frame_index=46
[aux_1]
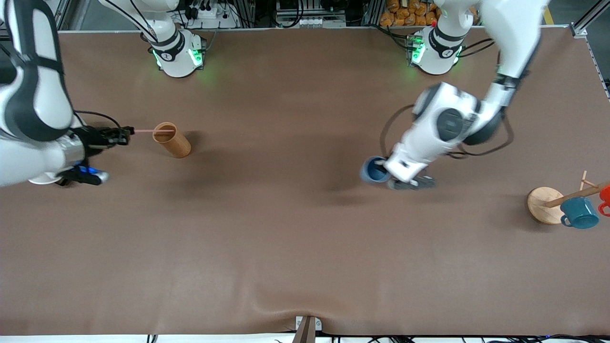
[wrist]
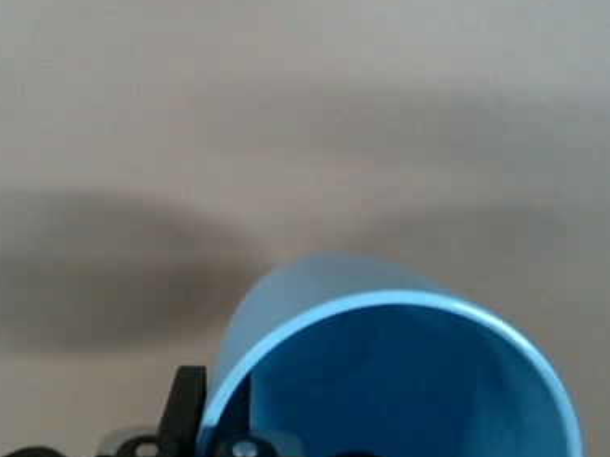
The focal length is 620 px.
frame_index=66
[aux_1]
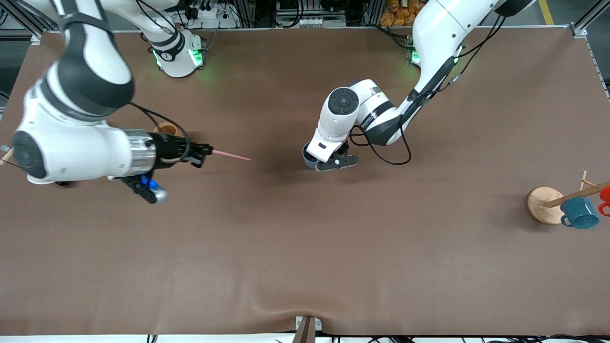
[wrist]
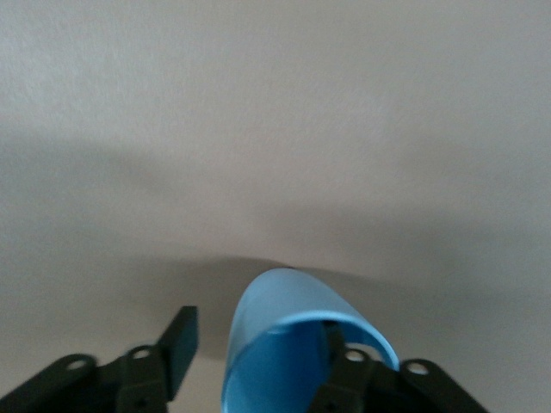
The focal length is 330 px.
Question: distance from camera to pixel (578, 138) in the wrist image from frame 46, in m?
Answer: It's about 0.302 meters away.

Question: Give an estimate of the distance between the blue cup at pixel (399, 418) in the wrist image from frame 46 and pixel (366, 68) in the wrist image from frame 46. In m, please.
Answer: Roughly 0.147 meters.

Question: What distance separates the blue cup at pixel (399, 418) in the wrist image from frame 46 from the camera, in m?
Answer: Looks like 0.202 meters.

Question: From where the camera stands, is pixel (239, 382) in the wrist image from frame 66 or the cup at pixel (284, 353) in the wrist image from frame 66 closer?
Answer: Pixel (239, 382) in the wrist image from frame 66, it seems.

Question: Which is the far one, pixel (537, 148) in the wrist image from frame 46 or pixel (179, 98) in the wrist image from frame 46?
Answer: Pixel (537, 148) in the wrist image from frame 46 sits farther back.

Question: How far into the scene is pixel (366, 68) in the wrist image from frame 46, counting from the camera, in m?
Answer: I'd say 0.271 meters.

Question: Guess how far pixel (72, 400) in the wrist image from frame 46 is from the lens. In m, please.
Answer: It's roughly 0.292 meters from the lens.

